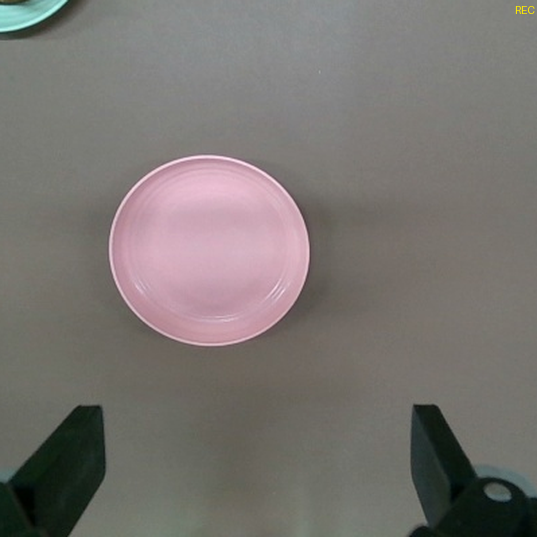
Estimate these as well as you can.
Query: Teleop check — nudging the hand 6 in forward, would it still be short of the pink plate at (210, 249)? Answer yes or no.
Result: yes
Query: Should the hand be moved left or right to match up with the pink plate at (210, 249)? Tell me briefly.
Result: The pink plate at (210, 249) lies to the gripper's left.
